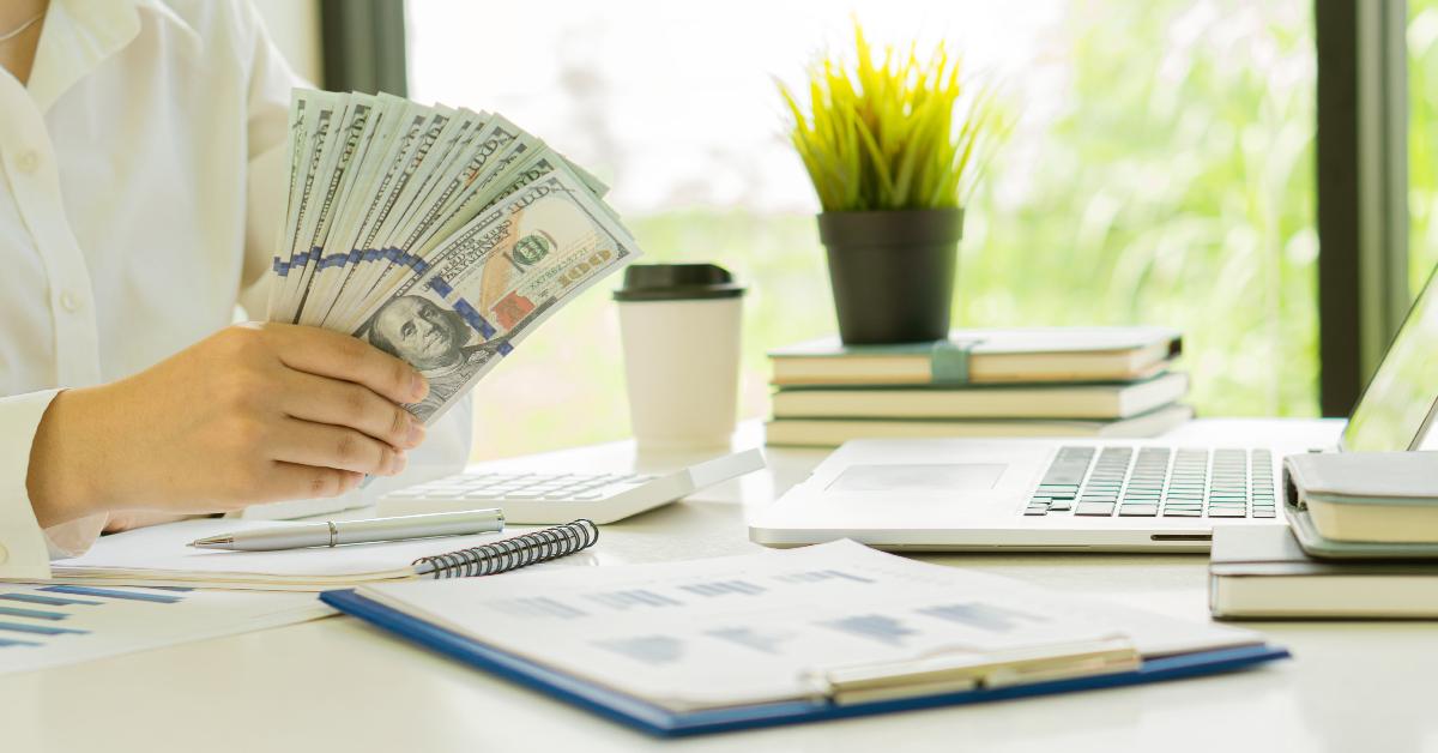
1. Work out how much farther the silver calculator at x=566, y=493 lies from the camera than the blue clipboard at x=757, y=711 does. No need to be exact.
Approx. 41 cm.
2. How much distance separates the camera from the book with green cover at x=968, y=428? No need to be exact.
Approx. 134 cm.
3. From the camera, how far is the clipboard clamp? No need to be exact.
Approx. 70 cm.
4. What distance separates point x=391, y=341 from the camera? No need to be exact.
Approx. 93 cm.
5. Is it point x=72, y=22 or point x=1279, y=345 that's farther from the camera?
Point x=1279, y=345.
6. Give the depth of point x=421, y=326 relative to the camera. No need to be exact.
Approx. 93 cm.
